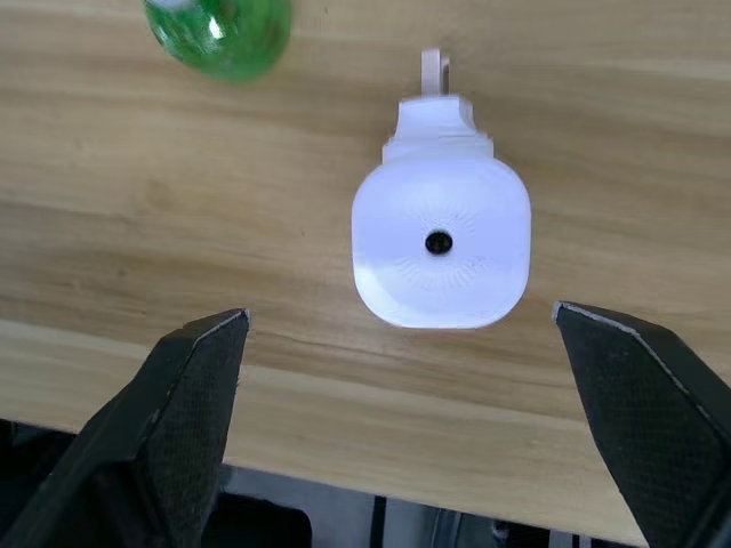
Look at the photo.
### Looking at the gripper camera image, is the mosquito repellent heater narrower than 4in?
yes

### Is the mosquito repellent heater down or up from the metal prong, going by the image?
down

